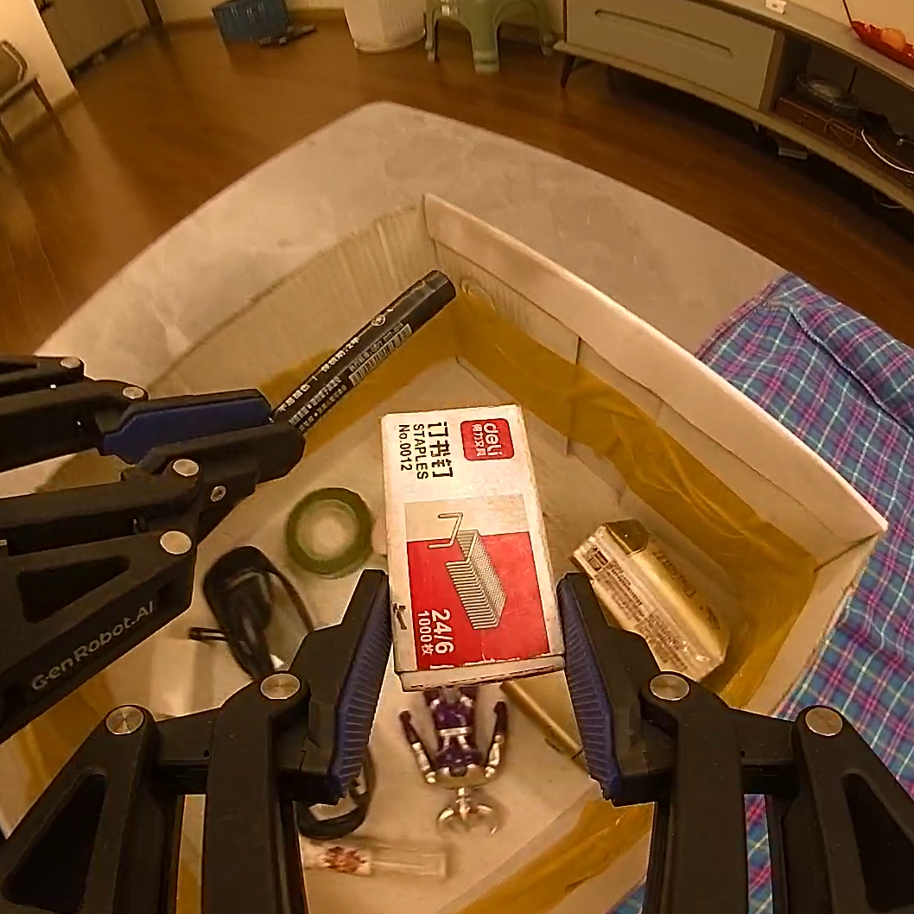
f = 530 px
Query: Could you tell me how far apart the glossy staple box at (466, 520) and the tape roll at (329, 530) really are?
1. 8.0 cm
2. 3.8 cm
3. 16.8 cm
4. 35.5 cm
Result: 3. 16.8 cm
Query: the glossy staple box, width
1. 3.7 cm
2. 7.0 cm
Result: 1. 3.7 cm
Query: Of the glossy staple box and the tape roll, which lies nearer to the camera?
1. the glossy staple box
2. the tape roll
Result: 1. the glossy staple box
